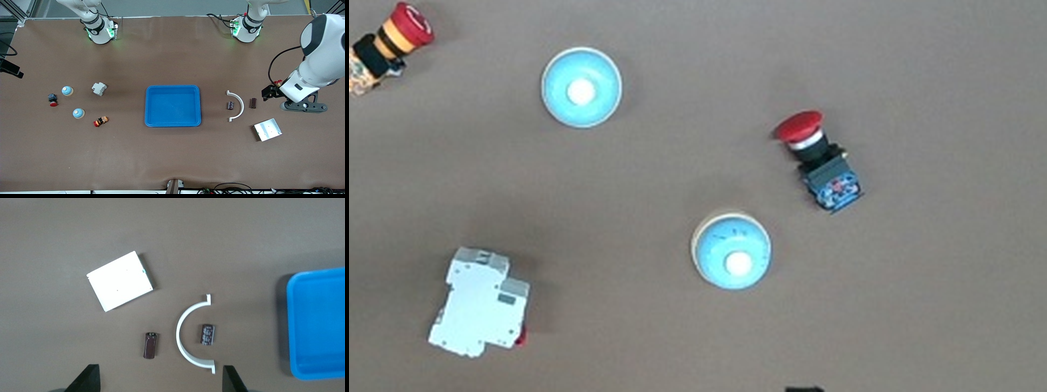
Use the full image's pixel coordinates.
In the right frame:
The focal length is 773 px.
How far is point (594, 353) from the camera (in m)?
0.654
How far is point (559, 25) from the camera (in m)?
0.613
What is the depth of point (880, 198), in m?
0.638
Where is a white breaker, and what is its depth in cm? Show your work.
Location: (481, 307)
Endpoints: (469, 357), (500, 256)
Size in the image = √((500 − 469)² + (357 − 256)²) = 106 px
Physical size ≈ 8.3 cm
Depth = focal length × physical size ÷ size in the image = 773 × 8.3 ÷ 106 = 60.5 cm
